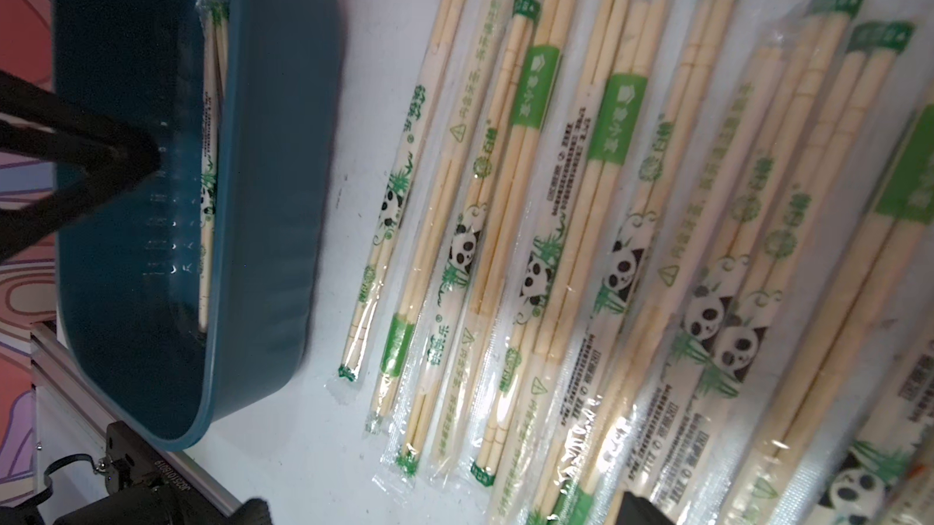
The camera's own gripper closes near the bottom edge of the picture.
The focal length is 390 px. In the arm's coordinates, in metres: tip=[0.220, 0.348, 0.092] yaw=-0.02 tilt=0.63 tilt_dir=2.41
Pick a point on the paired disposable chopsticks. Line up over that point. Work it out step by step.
Paired disposable chopsticks: pixel (611, 128)
Going straight down, the gripper lands at: (544, 418)
Gap right in the picture ≈ 0.022 m
Gap up in the picture ≈ 0.104 m
Picture right, in the arm's axes = (cos(yaw), sin(yaw)) = (cos(-0.02), sin(-0.02)) = (1.000, -0.020)
Picture up, in the arm's axes = (-sin(yaw), cos(yaw)) = (0.020, 1.000)
Move = gap right × picture right + gap up × picture up = 0.022 × (1.000, -0.020) + 0.104 × (0.020, 1.000) = (0.024, 0.104) m
New position = tip + move = (0.220, 0.348) + (0.024, 0.104) = (0.244, 0.452) m
Distance to move = √(0.024² + 0.104²) = 0.107 m
Lined up to begin with (within 0.02 m)? 0.107 ≥ 0.02, so no
